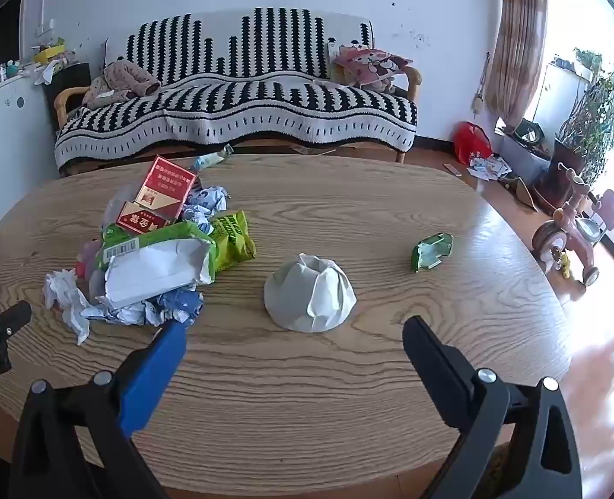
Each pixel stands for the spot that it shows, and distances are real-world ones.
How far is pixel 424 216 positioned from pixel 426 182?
0.133m

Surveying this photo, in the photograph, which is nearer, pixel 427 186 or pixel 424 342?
pixel 424 342

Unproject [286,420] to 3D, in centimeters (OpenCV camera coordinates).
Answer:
(-1.5, 13.7, 18.0)

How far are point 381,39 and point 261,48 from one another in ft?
2.702

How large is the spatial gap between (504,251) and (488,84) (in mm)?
2164

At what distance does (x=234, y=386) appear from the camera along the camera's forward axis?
19.6 centimetres

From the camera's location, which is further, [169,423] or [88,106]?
[88,106]

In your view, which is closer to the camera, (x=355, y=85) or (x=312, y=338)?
(x=312, y=338)

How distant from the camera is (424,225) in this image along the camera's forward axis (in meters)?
0.384

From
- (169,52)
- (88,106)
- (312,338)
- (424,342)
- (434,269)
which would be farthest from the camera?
(169,52)

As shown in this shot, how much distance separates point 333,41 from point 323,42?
58 mm

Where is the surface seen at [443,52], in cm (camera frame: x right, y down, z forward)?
(103.1, -144.8, 135.6)

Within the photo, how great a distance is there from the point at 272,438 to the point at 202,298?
140 millimetres

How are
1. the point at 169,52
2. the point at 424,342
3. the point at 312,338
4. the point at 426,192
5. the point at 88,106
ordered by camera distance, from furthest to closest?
the point at 169,52, the point at 88,106, the point at 426,192, the point at 312,338, the point at 424,342

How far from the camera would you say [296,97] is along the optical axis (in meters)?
0.878

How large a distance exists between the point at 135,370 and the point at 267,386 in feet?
0.513

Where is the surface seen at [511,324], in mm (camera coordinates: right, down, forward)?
(265, 96, 256)

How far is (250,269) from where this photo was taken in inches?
11.46

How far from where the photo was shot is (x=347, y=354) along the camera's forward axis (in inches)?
9.00

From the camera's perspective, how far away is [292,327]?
0.780 ft

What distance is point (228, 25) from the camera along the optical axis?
997 mm

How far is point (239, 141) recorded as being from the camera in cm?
91.6

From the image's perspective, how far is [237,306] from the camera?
0.254 meters
